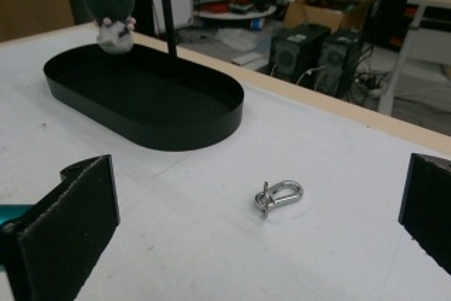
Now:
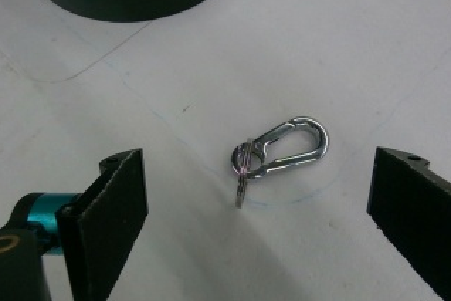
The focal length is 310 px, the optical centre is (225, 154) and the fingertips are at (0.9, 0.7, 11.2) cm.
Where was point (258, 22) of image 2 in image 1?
[251, 147]
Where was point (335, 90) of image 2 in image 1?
[299, 170]
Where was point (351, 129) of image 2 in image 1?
[312, 185]
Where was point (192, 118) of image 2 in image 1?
[228, 188]
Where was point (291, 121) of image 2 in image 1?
[281, 182]
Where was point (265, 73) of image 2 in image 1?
[262, 165]
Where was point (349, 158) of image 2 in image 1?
[315, 198]
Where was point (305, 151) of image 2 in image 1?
[293, 194]
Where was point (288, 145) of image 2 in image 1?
[282, 193]
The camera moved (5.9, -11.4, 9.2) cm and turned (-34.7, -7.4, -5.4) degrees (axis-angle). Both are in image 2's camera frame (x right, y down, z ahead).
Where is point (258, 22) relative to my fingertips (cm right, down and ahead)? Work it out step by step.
Same point in image 1: (251, 147)
Lens distortion: small
With the camera's turn undone = (251, 147) rotated by (34.7, 7.4, 5.4) degrees = (316, -68)
Shift in y = -68 - 22 = -90 px
Pixels from centre = -68 - 154 = -222 px
Depth = (focal length * move down - pixels from centre * move ahead) / shift = (310 * (-11.4) - (-222) * 9.2) / (-90) = (-3534 - (-2042.4)) / (-90) = -1491.6 / (-90) = 16.6 cm
Right of the camera = (x - centre x) * depth / focal length = (258 - 225) * 16.6 / 310 = 1.8 cm
Down from the camera = (y - centre y) * depth / focal length = (22 - 154) * 16.6 / 310 = -7.1 cm
From the fingertips = (right, down, depth) - fingertips = (1.8, -7.1, 16.6) - (0.9, 0.7, 11.2) = (0.9, -7.8, 5.4) cm
Between the fingers? no
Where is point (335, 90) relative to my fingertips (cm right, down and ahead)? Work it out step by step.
Same point in image 1: (299, 170)
Lens distortion: small
With the camera's turn undone = (299, 170) rotated by (34.7, 7.4, 5.4) degrees = (369, -30)
Shift in y = -30 - 90 = -120 px
Pixels from centre = -30 - 154 = -184 px
Depth = (focal length * move down - pixels from centre * move ahead) / shift = (310 * (-11.4) - (-184) * 9.2) / (-120) = (-3534 - (-1692.8)) / (-120) = -1841.2 / (-120) = 15.3 cm
Right of the camera = (x - centre x) * depth / focal length = (335 - 225) * 15.3 / 310 = 5.4 cm
Down from the camera = (y - centre y) * depth / focal length = (90 - 154) * 15.3 / 310 = -3.2 cm
From the fingertips = (right, down, depth) - fingertips = (5.4, -3.2, 15.3) - (0.9, 0.7, 11.2) = (4.5, -3.9, 4.1) cm
Between the fingers? no
